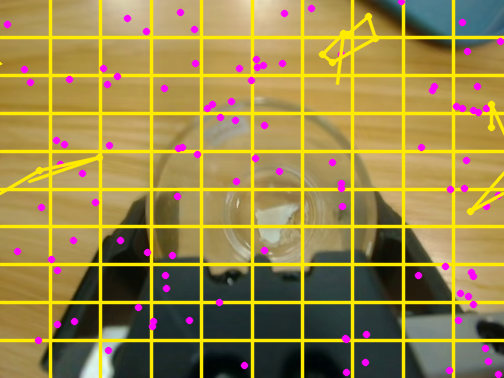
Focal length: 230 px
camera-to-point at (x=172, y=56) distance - 6.7 inches
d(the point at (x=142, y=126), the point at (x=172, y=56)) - 2.2 inches
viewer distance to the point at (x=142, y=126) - 6.8 inches
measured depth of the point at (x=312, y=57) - 6.1 inches
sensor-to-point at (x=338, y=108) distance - 6.0 inches
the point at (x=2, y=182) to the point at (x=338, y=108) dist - 11.1 inches
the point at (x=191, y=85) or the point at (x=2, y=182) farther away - The point at (x=2, y=182)
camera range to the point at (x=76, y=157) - 7.2 inches
